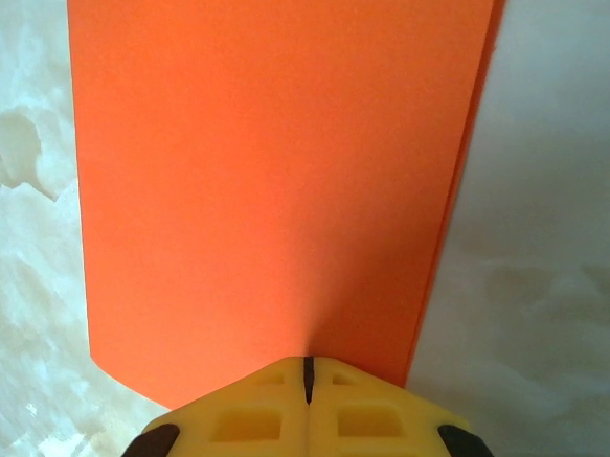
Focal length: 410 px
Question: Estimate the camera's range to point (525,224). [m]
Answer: I'd estimate 0.063 m.

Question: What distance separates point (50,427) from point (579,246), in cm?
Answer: Straight line: 22.3 cm.

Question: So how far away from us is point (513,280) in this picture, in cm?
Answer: I'd estimate 6.6 cm.

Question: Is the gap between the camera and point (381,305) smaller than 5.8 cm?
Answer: No

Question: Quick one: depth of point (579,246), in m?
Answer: Estimated at 0.060 m.

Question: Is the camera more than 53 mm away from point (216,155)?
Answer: Yes

